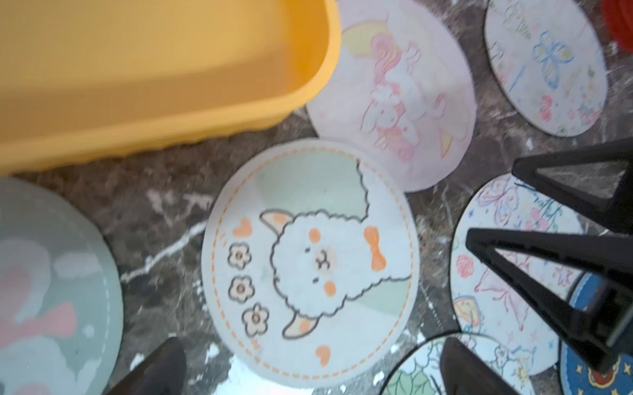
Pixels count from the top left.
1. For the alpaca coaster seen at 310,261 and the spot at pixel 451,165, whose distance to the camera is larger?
The spot at pixel 451,165
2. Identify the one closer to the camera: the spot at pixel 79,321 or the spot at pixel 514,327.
The spot at pixel 79,321
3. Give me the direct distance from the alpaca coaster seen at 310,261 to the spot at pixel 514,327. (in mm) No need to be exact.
210 millimetres
